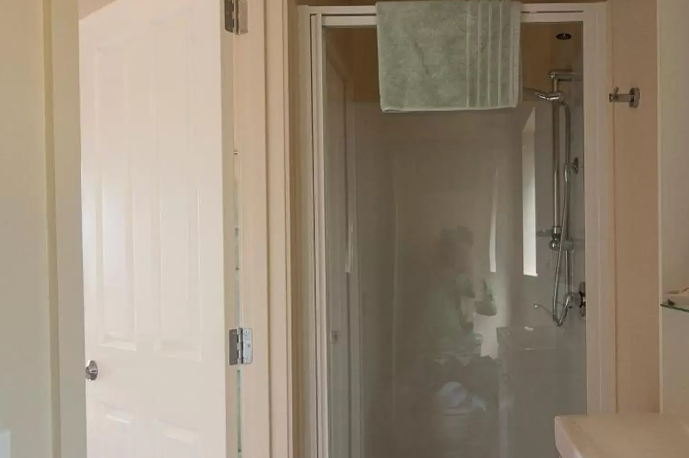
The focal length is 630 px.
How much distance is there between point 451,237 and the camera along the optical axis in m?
2.67

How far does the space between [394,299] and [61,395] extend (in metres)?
2.04

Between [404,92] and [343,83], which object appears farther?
[343,83]

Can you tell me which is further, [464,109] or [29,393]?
[464,109]

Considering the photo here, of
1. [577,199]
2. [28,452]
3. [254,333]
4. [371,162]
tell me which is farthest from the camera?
[371,162]

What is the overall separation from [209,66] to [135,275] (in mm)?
650

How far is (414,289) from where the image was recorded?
8.82 ft

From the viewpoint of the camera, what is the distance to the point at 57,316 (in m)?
0.71

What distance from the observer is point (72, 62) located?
74cm

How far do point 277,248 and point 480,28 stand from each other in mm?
867

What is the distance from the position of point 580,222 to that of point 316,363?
37.7 inches

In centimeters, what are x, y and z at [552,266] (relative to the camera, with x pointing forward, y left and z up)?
(241, -84, -15)

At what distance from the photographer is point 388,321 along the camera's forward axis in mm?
2654

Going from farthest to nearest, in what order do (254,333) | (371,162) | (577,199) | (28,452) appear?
(371,162), (577,199), (254,333), (28,452)

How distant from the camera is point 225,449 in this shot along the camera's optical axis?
1587 millimetres

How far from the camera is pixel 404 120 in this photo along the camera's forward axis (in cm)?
260

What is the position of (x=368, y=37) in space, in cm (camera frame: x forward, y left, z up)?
(203, -9, 60)

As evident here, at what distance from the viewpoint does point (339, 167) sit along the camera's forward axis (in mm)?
2256

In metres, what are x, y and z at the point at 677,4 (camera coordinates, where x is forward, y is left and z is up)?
(1.29, -0.73, 0.49)

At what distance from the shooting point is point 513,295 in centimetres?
257

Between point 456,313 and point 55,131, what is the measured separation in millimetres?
2151

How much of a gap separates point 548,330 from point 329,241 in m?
1.06

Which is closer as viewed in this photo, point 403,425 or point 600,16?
point 600,16
